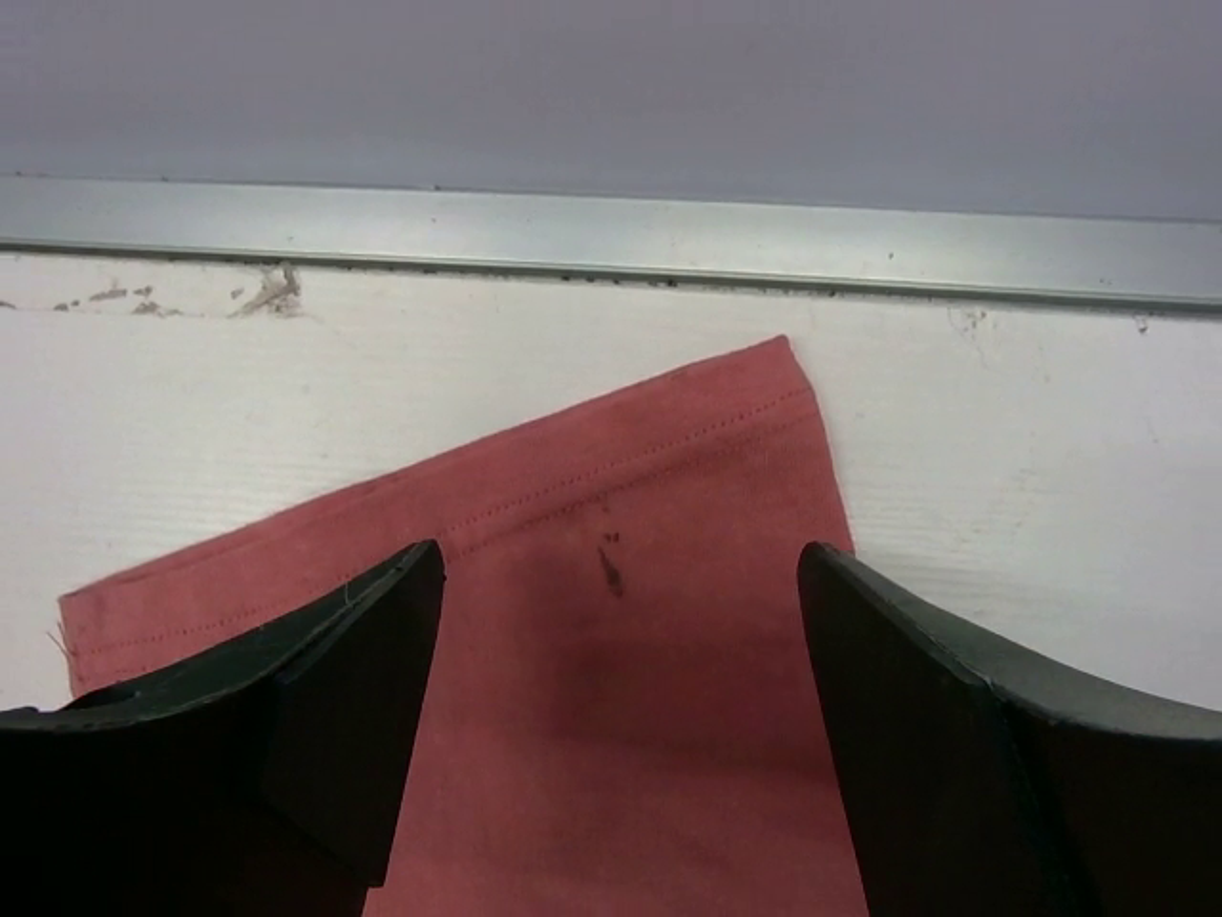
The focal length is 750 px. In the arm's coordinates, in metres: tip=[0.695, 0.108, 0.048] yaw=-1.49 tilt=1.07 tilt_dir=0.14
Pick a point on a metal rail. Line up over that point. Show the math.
Metal rail: at (611, 239)
Where the gripper would land: (629, 567)
Error right in the image ≈ -0.005 m
Error up in the image ≈ 0.081 m
Image right, in the arm's axes = (cos(yaw), sin(yaw)) = (cos(-1.49), sin(-1.49)) = (0.081, -0.997)
Image up, in the arm's axes = (-sin(yaw), cos(yaw)) = (0.997, 0.081)
Move = error right × image right + error up × image up = -0.005 × (0.081, -0.997) + 0.081 × (0.997, 0.081) = (0.080, 0.012) m
Target = tip + move = (0.695, 0.108) + (0.080, 0.012) = (0.775, 0.120) m
Distance to move = √(0.080² + 0.012²) = 0.081 m
Already lined up (within 0.02 m)? 0.081 ≥ 0.02, so no
